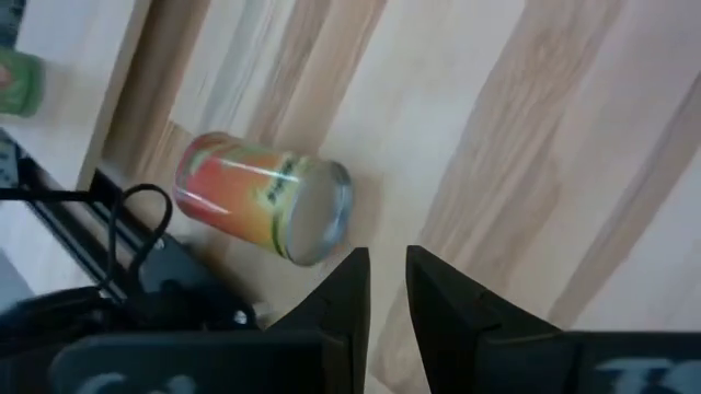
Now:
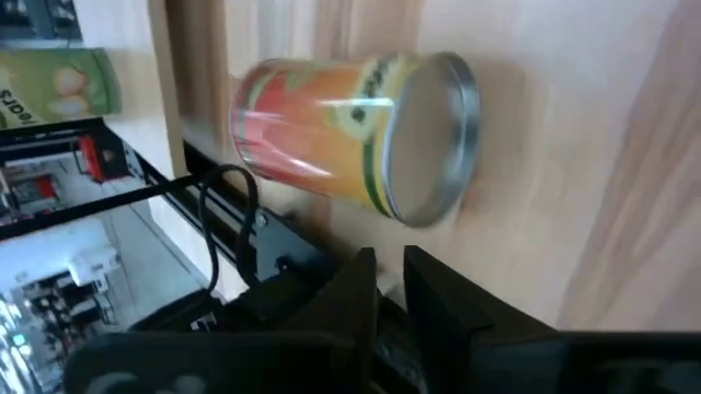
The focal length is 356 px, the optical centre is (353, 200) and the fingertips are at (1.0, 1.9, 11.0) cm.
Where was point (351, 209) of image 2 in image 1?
[247, 248]
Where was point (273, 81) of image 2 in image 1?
[217, 151]
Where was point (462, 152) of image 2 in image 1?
[336, 225]
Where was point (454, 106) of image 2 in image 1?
[336, 196]
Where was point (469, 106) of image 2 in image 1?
[345, 199]
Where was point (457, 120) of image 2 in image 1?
[336, 206]
